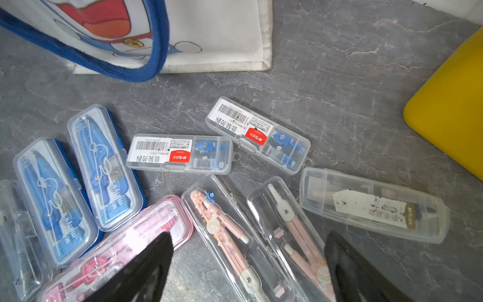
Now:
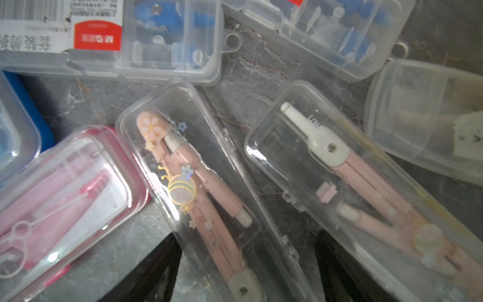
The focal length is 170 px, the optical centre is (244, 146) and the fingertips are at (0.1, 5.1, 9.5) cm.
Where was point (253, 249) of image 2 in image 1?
[250, 256]
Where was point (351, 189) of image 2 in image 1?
[292, 235]
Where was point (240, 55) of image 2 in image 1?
[240, 160]
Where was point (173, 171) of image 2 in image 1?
[208, 217]
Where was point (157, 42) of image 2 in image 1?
[204, 158]
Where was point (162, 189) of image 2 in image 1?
[202, 226]
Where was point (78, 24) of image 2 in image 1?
[172, 151]
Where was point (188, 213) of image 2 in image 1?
[215, 238]
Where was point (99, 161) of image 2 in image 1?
[172, 212]
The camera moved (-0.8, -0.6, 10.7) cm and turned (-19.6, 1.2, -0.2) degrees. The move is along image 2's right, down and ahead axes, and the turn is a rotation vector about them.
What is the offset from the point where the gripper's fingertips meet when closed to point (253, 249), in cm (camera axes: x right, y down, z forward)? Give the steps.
In image 1: (250, 256)
Lens distortion: small, but non-square pixels can throw off triangulation
Depth by eye ~ 9.5 cm
Right of the camera ~ 0.5 cm
Down from the camera ~ 5.4 cm
From the fingertips = (right, down, depth) - fingertips = (0.5, 5.4, 9.5) - (0.1, 5.1, 9.5) = (0.4, 0.3, 0.0) cm
Between the fingers? yes
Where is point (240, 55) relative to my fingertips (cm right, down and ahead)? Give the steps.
In image 1: (240, 160)
Lens distortion: small, but non-square pixels can throw off triangulation
Depth by eye ~ 9.6 cm
Right of the camera ~ -0.2 cm
Down from the camera ~ -4.8 cm
From the fingertips = (right, down, depth) - fingertips = (-0.2, -4.8, 9.6) - (0.1, 5.1, 9.5) = (-0.3, -9.9, 0.1) cm
Between the fingers? no
